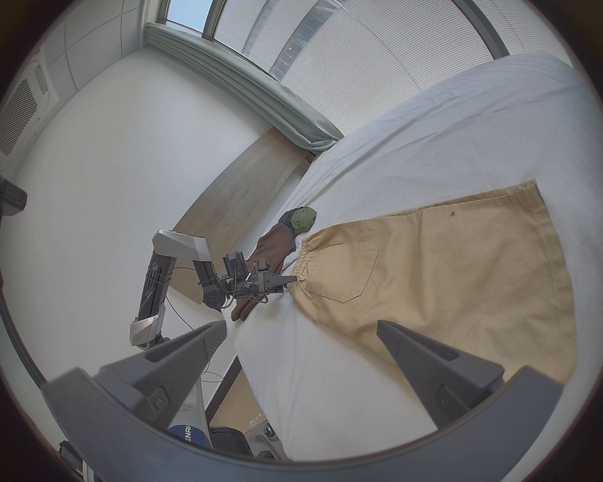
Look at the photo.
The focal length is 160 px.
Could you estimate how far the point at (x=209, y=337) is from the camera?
7.1 cm.
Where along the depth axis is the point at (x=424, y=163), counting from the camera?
29.8 cm.
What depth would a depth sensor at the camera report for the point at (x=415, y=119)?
43.8 cm.
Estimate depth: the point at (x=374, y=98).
84.2 cm.
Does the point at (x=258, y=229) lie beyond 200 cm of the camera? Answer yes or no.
No.
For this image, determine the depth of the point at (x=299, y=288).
35.0 cm.
